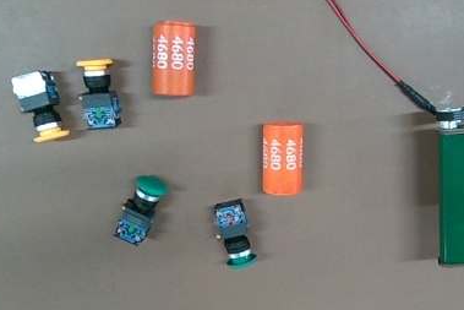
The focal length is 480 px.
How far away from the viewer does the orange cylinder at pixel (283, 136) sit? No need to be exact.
About 53 centimeters from the camera.
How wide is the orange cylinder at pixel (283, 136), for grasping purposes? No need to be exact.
It's about 4 centimeters across.
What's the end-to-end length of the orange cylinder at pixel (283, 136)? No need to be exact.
Around 8 centimeters, longest side.
